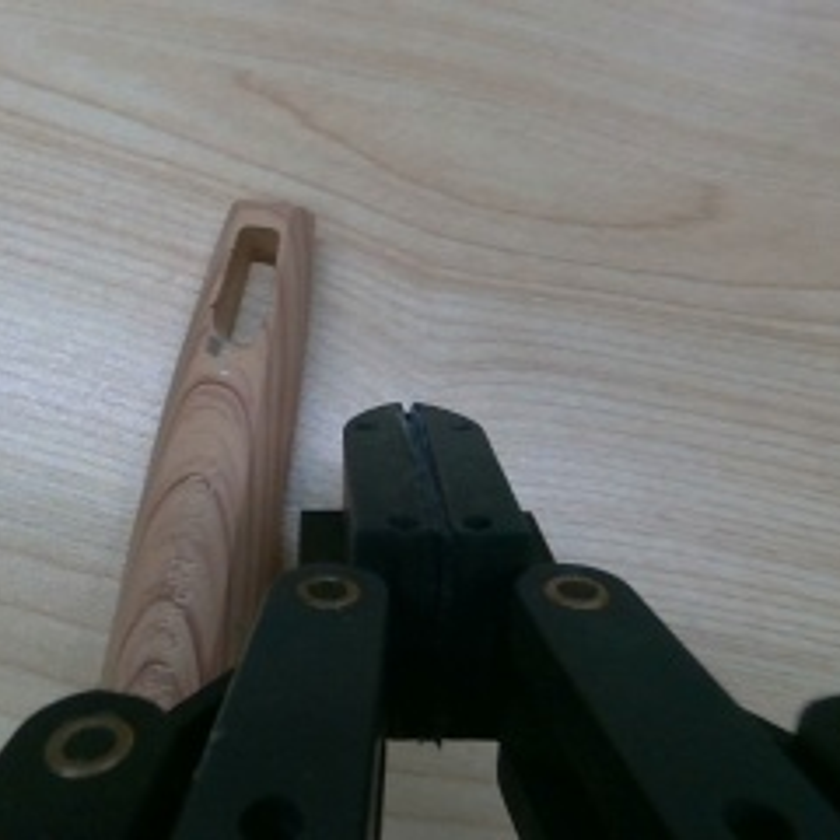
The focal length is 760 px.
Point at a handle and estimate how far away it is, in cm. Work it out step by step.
Position in the image: (218, 481)
Edges: (156, 438), (289, 469)
Size in the image = sqrt((289 - 156)^2 + (469 - 438)^2) = 137 px
Real size ≈ 2.2 cm
Distance = focal length * real size / size in the image = 760 * 2.2 / 137 = 12.2 cm
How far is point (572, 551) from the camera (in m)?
0.136
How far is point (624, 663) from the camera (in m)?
0.062
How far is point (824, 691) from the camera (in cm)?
13.4
